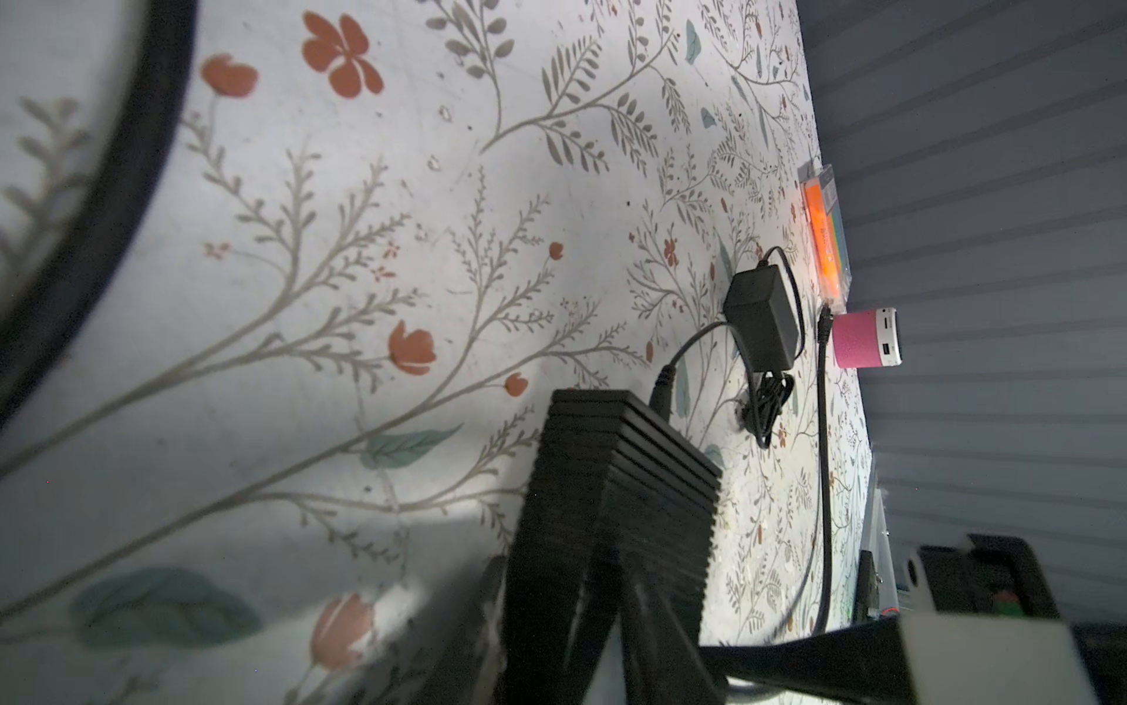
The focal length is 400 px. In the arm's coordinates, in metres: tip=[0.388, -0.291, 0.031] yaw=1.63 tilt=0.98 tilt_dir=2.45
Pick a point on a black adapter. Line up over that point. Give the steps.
Black adapter: pixel (757, 304)
Going straight down, the gripper lands at: (560, 581)
Gap right in the image ≈ 0.151 m
Gap up in the image ≈ 0.096 m
Image right, in the arm's axes = (cos(yaw), sin(yaw)) = (cos(1.63), sin(1.63)) = (-0.059, 0.998)
Image up, in the arm's axes = (-sin(yaw), cos(yaw)) = (-0.998, -0.059)
Move = gap right × image right + gap up × image up = 0.151 × (-0.059, 0.998) + 0.096 × (-0.998, -0.059) = (-0.105, 0.145) m
Target = tip + move = (0.388, -0.291) + (-0.105, 0.145) = (0.283, -0.146) m
Length of the move = √((-0.105)² + 0.145²) = 0.179 m
Lined up before the move (within 0.02 m)? 0.179 ≥ 0.02, so no
